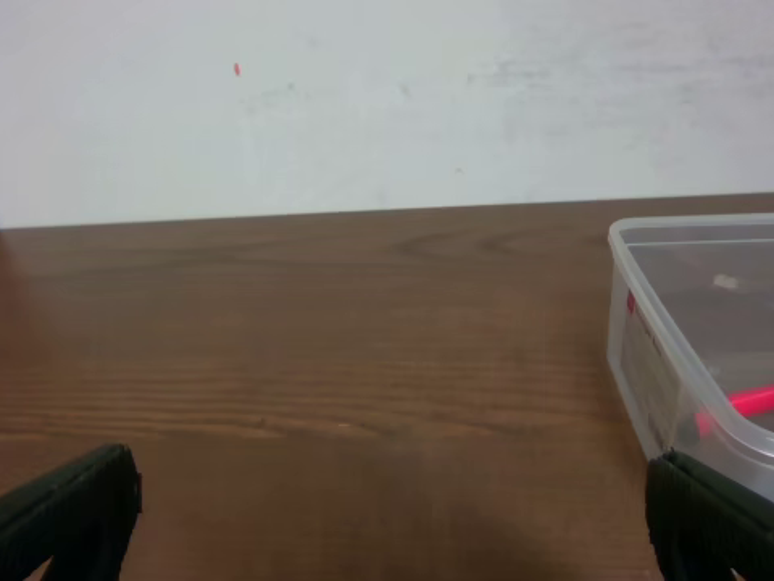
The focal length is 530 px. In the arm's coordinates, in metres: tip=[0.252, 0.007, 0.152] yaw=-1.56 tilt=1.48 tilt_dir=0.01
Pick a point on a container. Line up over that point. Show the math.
Container: pixel (739, 288)
Where the gripper would land: below the image
Offset right in the image ≈ 0.216 m
Offset up in the image ≈ 0.224 m
Image right, in the arm's axes = (cos(yaw), sin(yaw)) = (cos(-1.56), sin(-1.56)) = (0.011, -1.000)
Image up, in the arm's axes = (-sin(yaw), cos(yaw)) = (1.000, 0.011)
Move = offset right · image right + offset up · image up = 0.216 · (0.011, -1.000) + 0.224 · (1.000, 0.011) = (0.226, -0.214) m
Goal = tip + move = (0.252, 0.007) + (0.226, -0.214) = (0.478, -0.207) m
Length of the move = √(0.226² + (-0.214)²) = 0.311 m
Lined up already (within 0.02 m)? 0.311 ≥ 0.02, so no
